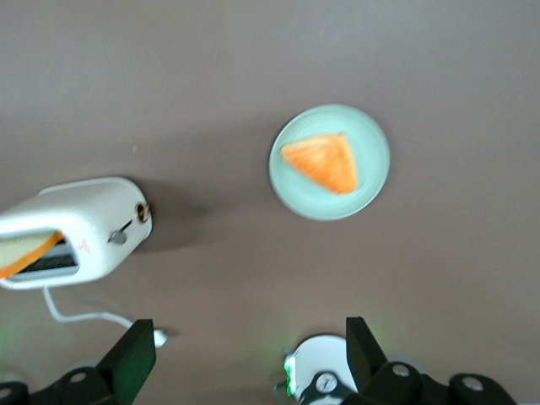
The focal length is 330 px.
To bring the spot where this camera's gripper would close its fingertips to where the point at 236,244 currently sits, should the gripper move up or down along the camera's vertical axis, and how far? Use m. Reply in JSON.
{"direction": "down", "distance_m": 0.029}

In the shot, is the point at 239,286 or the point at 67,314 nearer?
the point at 239,286

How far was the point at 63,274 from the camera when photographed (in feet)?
1.71

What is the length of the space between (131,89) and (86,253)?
283 millimetres

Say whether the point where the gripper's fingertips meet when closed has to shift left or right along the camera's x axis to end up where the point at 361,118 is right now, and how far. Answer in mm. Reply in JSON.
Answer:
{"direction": "right", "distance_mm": 154}

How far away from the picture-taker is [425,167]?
1.854 feet

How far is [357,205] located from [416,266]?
18.7 cm

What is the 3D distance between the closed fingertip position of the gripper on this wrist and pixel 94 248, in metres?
0.43

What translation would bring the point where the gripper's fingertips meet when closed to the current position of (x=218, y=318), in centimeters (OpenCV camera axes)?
(-11.3, 20.6, 57.5)

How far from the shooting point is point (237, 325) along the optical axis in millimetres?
733

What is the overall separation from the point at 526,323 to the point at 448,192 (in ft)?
1.16

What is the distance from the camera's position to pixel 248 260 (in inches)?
26.21

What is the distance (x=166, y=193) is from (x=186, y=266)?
6.45 inches

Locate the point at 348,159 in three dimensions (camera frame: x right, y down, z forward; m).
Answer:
(0.125, -0.073, 0.545)

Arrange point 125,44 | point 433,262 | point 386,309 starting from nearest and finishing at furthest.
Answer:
point 125,44 < point 433,262 < point 386,309

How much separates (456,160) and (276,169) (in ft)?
1.02

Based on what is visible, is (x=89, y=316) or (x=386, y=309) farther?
(x=89, y=316)

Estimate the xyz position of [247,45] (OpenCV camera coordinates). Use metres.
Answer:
(-0.041, -0.252, 0.515)

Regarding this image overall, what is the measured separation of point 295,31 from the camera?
0.50m

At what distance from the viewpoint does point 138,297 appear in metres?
0.73

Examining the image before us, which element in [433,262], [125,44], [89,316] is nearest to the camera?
[125,44]

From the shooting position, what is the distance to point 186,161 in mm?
597

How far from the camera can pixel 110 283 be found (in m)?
0.72

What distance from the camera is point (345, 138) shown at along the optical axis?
547mm

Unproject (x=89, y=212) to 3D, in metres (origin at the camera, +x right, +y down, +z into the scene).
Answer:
(-0.280, 0.014, 0.490)

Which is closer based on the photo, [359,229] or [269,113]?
[269,113]

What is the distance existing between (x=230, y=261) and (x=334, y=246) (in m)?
0.21
